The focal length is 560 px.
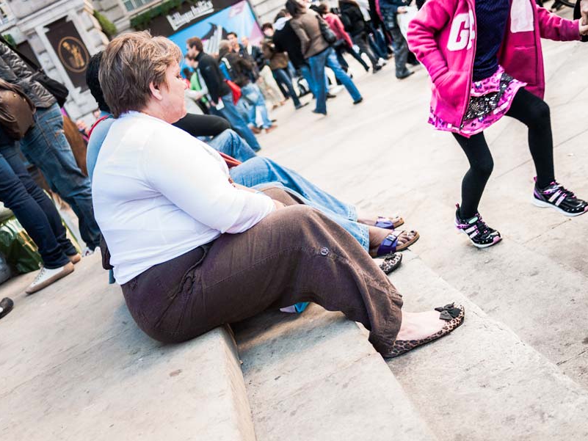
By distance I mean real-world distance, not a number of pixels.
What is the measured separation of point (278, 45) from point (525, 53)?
8.65 meters

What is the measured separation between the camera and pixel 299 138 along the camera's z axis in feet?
29.1

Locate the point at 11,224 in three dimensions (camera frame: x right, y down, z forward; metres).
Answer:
(-2.44, 0.03, 4.88)

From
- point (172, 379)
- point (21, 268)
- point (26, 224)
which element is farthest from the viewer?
point (21, 268)

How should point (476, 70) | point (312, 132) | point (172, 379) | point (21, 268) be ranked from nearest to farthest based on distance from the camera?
point (172, 379) < point (476, 70) < point (21, 268) < point (312, 132)

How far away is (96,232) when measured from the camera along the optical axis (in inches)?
200

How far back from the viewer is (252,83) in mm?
12094

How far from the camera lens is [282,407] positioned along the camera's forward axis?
1900mm

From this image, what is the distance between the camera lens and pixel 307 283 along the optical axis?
7.10 feet

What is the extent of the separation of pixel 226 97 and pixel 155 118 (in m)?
7.71

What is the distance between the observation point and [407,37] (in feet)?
9.53

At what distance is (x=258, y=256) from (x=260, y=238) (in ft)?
0.22

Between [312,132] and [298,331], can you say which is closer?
[298,331]

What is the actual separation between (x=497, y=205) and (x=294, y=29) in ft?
22.8

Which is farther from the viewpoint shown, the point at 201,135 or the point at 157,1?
the point at 157,1

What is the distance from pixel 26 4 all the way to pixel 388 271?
19.5 meters

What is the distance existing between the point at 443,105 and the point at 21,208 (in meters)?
2.88

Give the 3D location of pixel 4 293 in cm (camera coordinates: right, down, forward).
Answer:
(-225, 57, 441)

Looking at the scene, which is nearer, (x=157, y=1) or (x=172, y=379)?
(x=172, y=379)

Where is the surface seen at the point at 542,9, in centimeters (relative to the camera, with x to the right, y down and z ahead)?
(130, -111, 292)

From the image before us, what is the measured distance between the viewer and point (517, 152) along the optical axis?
438 centimetres

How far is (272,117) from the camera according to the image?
13.8 metres

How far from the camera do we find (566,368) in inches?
81.5
